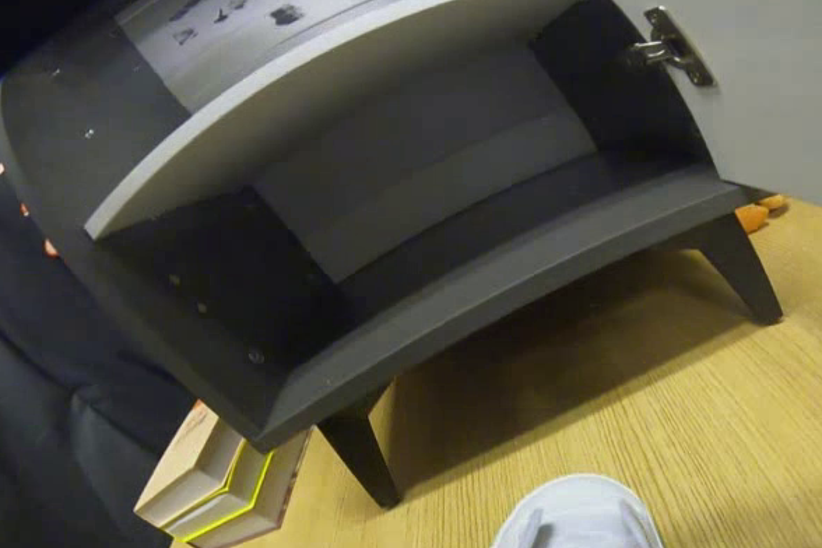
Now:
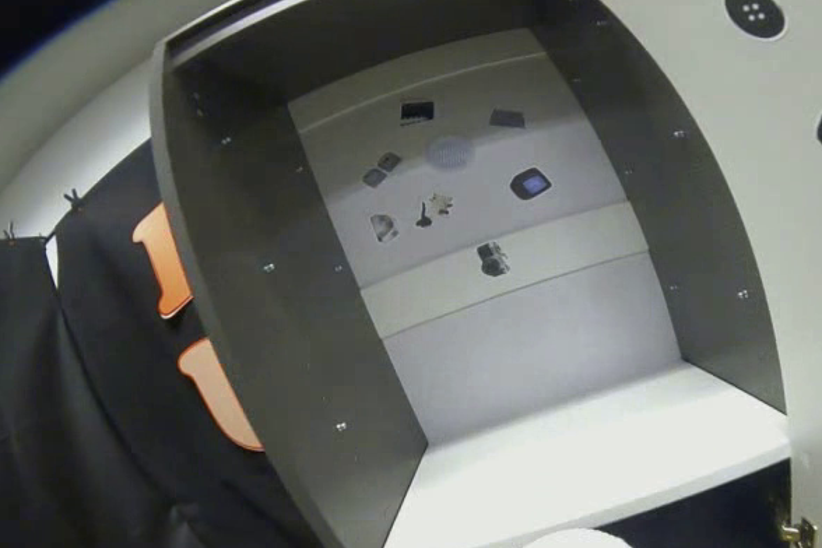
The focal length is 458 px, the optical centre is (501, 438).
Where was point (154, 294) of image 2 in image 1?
[23, 203]
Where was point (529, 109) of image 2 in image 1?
out of view
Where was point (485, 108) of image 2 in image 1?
out of view
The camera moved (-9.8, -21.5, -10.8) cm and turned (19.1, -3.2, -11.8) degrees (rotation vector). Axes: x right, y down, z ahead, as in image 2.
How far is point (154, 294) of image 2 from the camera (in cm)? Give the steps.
Same point in image 1: (23, 203)
Lens distortion: too large to triangulate
Depth by eye ≈ 62.9 cm
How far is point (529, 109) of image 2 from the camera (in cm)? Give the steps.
Same point in image 1: out of view, so can't triangulate
Depth by eye ≈ 37.9 cm
